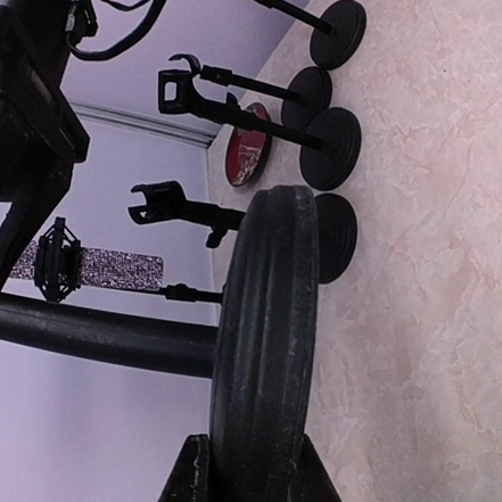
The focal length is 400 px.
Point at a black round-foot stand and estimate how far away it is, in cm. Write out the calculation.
Position in the image: (336, 212)
Endpoints: (335, 194), (340, 276)
Size in pixels = √((340 - 335)² + (276 - 194)²) = 82 px
Real size ≈ 9.9 cm
Depth = focal length × real size / size in pixels = 400 × 9.9 / 82 = 48.3 cm
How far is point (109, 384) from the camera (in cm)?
63.8
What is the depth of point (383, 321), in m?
0.388
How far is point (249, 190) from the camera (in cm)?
70.9
